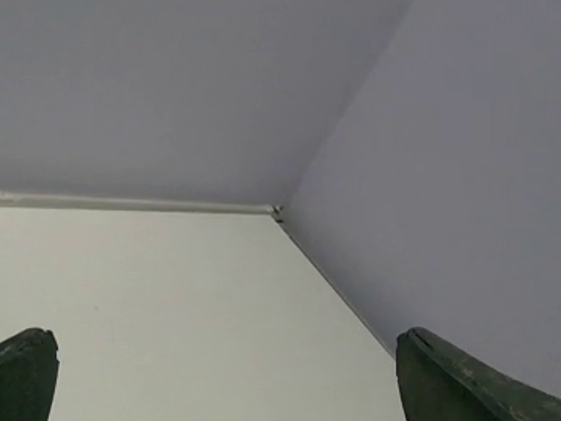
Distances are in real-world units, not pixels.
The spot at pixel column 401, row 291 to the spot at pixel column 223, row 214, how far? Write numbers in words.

thirty-three centimetres

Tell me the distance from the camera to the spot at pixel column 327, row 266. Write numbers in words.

one hundred fifteen centimetres

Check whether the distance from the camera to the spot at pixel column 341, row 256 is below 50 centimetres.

no

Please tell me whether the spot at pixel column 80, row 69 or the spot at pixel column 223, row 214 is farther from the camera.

the spot at pixel column 223, row 214

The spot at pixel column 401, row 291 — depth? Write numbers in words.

one hundred four centimetres

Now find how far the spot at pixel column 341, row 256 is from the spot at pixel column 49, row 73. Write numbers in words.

fifty-nine centimetres

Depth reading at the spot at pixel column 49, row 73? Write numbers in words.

seventy-seven centimetres

